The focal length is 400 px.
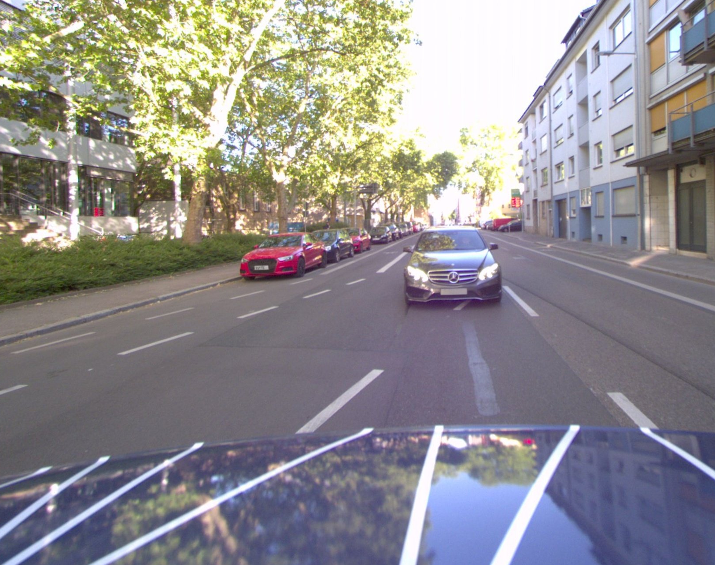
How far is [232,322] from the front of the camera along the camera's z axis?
820 centimetres

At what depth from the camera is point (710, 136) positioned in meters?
8.76

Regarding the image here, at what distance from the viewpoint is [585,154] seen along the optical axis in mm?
22480

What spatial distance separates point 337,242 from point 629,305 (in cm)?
1287

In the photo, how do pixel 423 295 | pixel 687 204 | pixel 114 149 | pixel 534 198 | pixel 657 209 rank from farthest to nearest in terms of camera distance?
pixel 534 198
pixel 114 149
pixel 657 209
pixel 687 204
pixel 423 295

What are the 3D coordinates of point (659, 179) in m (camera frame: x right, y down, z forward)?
(12.56, -4.15, 14.03)

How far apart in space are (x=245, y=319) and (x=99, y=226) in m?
24.7

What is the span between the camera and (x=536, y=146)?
35472 mm

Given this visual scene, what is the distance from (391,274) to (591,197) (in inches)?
615

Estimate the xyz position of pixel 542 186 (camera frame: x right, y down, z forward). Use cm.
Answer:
(1663, -844, 3252)

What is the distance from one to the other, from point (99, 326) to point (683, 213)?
56.5ft

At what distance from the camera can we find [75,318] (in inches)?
368

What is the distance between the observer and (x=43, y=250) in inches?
492

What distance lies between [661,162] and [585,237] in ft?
37.7

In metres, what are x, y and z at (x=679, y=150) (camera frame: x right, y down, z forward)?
(9.80, -3.91, 10.03)

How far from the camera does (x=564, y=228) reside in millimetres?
27978

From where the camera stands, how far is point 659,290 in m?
8.36

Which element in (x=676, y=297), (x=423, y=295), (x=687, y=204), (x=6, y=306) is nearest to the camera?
(x=423, y=295)

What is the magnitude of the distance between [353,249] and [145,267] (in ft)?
30.0

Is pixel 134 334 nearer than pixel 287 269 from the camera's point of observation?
Yes

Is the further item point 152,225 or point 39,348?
point 152,225

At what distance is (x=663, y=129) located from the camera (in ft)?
42.6

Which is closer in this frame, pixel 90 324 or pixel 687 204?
pixel 90 324
